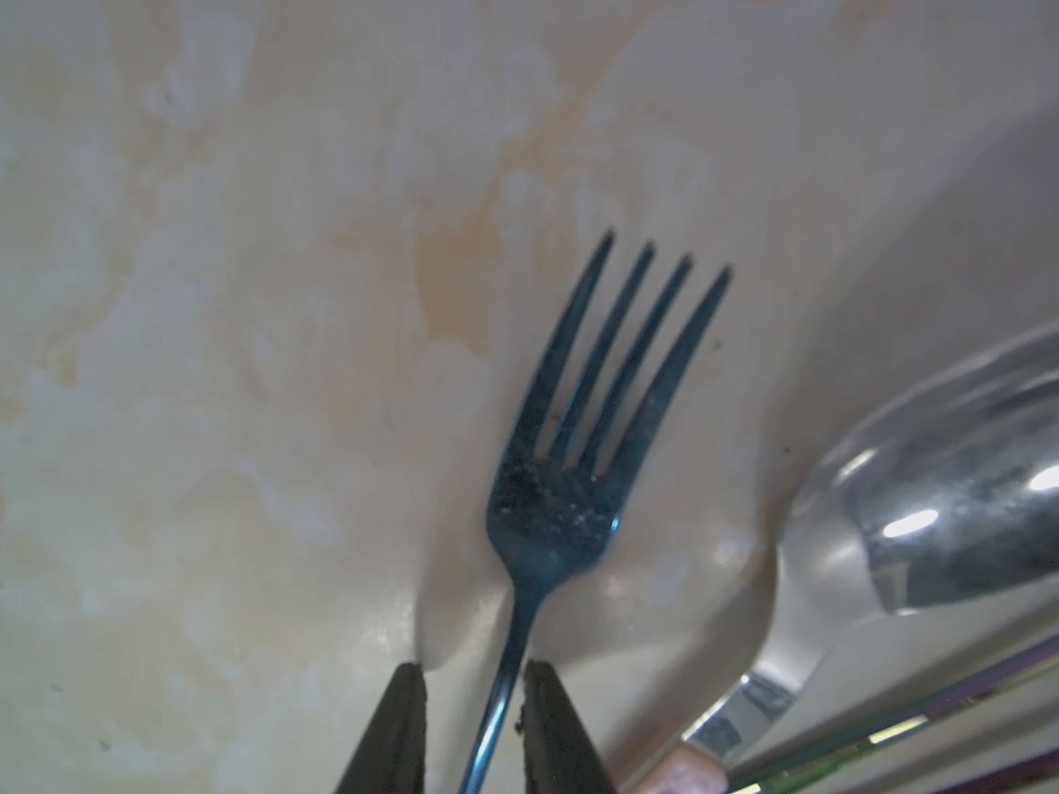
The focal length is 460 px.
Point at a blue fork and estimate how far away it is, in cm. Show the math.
Location: (556, 514)
Endpoints: (494, 483), (612, 538)
Span in the image = sqrt((612 - 494)^2 + (538 - 483)^2) = 130 px
Actual span ≈ 2.4 cm
Distance from the camera = focal length * actual span / span in the image = 460 * 2.4 / 130 = 8.5 cm
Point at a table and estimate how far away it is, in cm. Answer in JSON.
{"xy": [118, 331], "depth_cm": 8.3}
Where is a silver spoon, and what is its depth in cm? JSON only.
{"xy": [966, 486], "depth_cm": 6.9}
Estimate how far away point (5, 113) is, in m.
0.07
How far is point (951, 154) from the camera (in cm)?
6.4
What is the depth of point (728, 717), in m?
0.09
